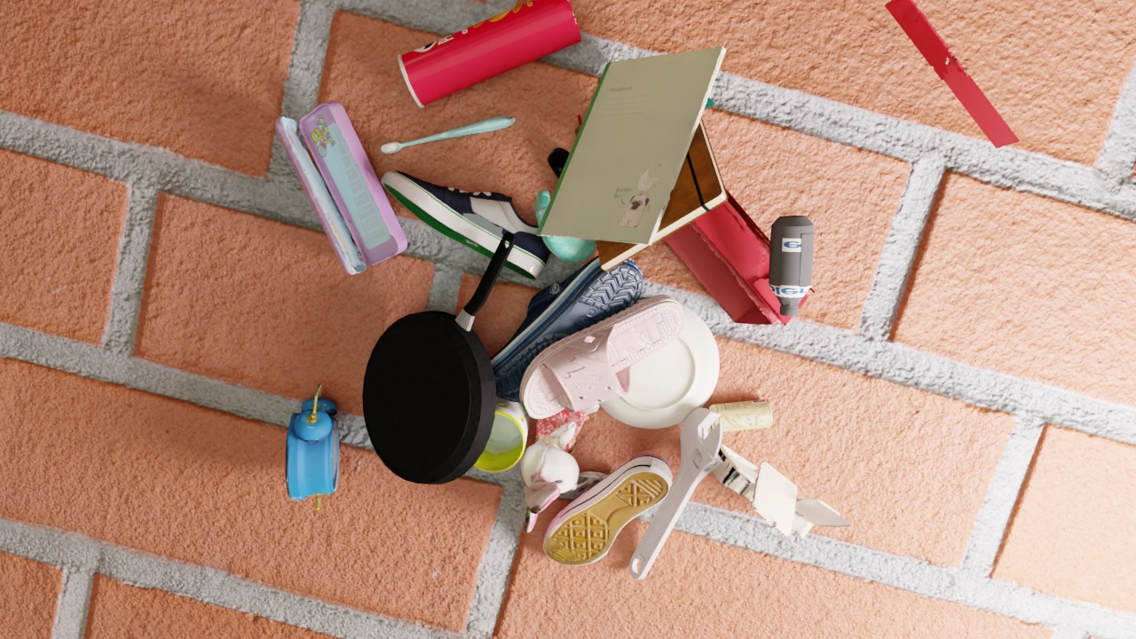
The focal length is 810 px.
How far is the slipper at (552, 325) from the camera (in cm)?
106.5
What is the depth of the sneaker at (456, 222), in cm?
105.3
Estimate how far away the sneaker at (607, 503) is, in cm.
110.7
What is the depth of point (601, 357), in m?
0.99
